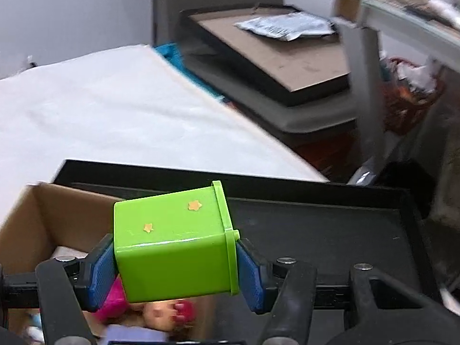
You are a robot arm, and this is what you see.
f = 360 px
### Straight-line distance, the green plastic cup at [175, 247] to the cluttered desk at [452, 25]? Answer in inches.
Approximately 15.5 in

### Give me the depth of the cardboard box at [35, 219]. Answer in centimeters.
Approximately 27.6 cm

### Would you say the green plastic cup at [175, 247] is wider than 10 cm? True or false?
False

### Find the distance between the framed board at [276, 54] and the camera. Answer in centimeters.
Approximately 74.6 cm

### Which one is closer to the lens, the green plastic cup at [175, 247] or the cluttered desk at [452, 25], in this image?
The green plastic cup

